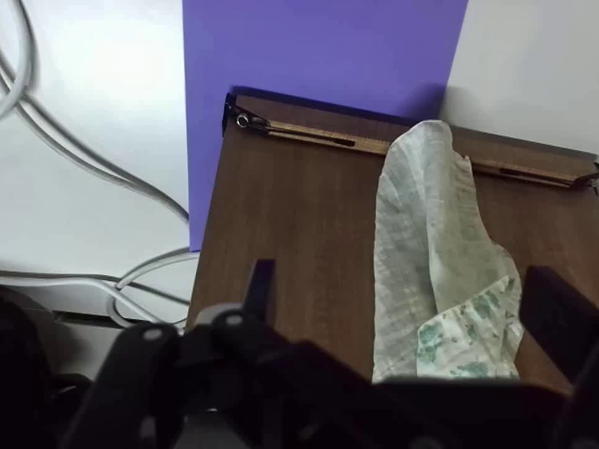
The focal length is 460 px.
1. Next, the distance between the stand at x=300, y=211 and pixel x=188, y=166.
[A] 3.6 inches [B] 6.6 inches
[B]
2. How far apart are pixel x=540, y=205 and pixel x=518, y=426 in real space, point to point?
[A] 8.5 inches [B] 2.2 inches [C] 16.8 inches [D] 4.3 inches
[C]
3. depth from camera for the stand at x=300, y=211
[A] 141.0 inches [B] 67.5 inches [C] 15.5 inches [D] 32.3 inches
[C]
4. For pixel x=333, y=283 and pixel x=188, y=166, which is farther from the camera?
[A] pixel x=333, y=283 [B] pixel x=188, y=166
[B]
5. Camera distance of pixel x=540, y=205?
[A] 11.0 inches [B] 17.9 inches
[B]
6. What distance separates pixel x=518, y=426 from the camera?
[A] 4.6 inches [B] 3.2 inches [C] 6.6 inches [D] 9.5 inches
[B]
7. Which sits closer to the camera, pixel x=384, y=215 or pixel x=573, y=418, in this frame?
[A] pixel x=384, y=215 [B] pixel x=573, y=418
[B]
